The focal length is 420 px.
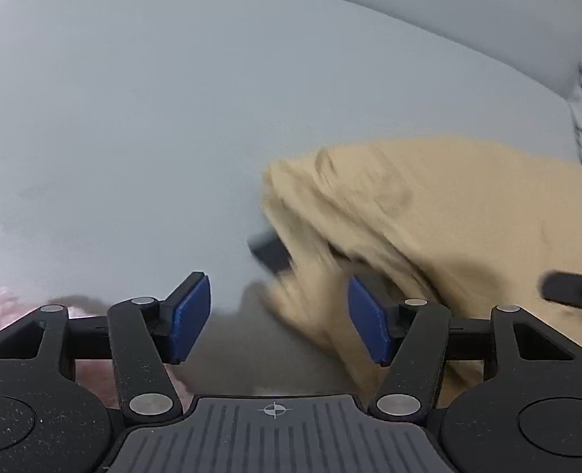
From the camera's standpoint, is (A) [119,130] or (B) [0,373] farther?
(A) [119,130]

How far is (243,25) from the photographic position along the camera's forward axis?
42.6cm

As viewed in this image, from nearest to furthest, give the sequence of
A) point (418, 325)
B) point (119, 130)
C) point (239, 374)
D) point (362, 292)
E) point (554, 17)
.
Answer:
1. point (418, 325)
2. point (362, 292)
3. point (239, 374)
4. point (119, 130)
5. point (554, 17)

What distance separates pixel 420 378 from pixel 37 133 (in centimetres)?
31.5

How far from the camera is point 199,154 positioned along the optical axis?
310mm

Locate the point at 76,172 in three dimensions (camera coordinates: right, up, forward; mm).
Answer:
(-152, 42, 269)

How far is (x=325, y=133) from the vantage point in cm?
36.5

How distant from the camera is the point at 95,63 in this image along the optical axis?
13.08 inches

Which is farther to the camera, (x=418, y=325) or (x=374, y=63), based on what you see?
(x=374, y=63)

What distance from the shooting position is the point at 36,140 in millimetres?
271

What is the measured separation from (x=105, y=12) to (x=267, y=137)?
0.811 ft

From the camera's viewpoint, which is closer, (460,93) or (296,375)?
(296,375)

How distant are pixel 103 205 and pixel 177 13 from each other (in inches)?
10.67

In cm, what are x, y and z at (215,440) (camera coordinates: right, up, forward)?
(-1.1, -3.1, 5.8)

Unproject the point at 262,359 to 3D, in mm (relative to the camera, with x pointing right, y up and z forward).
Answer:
(-16, -72, 238)

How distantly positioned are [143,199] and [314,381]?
0.535 feet

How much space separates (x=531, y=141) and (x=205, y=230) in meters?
0.430

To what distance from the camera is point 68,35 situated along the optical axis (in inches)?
13.54

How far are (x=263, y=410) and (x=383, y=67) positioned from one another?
18.37 inches

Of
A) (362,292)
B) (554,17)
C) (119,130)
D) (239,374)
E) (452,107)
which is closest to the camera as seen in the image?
(362,292)

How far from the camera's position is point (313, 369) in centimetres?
24.2

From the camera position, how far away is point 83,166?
0.897 feet

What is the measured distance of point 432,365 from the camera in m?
0.076
